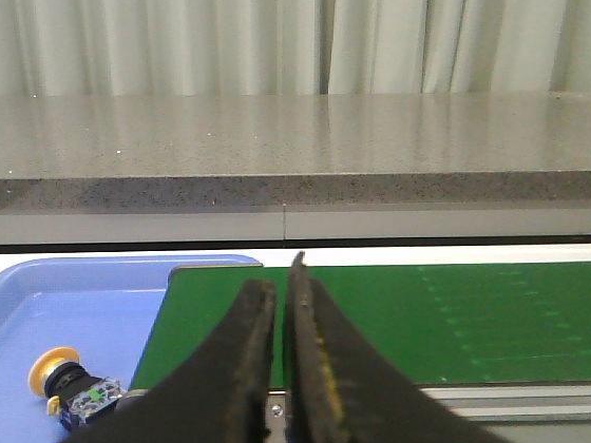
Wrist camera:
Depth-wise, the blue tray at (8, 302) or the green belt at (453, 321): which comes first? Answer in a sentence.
Measured from the camera, the closer of the blue tray at (8, 302) and the green belt at (453, 321) is the green belt.
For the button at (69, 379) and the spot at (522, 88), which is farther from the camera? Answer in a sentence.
Checking the button at (69, 379) against the spot at (522, 88), the farther from the camera turns out to be the spot at (522, 88).
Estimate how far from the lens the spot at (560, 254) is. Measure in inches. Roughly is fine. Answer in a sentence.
From the look of it, the spot at (560, 254) is 24 inches from the camera.
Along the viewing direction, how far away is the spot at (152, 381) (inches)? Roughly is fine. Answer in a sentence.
Along the camera's viewing axis, the spot at (152, 381) is 12 inches out.
